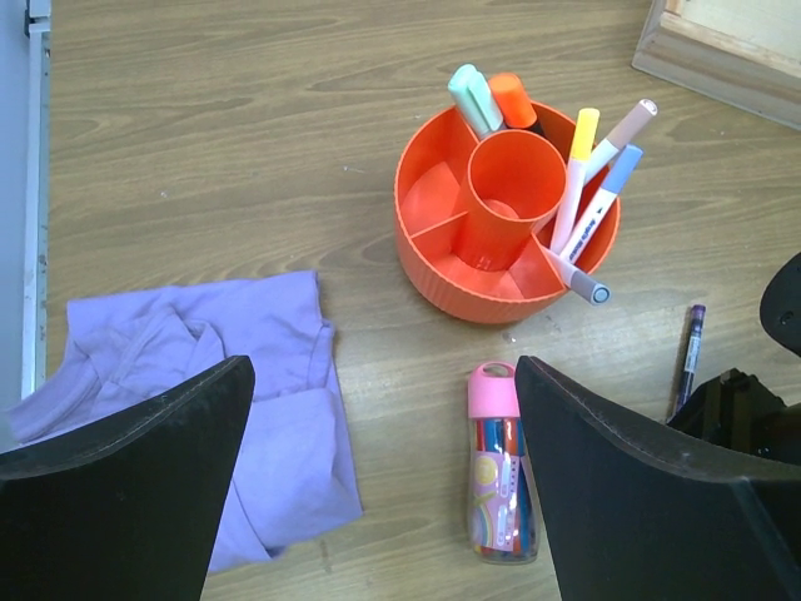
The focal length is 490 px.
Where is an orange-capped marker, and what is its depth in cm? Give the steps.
Position in the image: (507, 88)
Opposite edges: (502, 114), (530, 101)
Apparent span = √((530 − 502)² + (114 − 101)²) = 31 px
Real span ≈ 2.0 cm
Depth = focal length × real span / apparent span = 490 × 2.0 / 31 = 31.6 cm
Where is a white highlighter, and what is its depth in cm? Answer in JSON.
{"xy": [643, 112], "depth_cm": 28.5}
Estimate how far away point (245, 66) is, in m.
0.449
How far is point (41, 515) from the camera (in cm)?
6.4
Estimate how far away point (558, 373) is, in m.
0.125
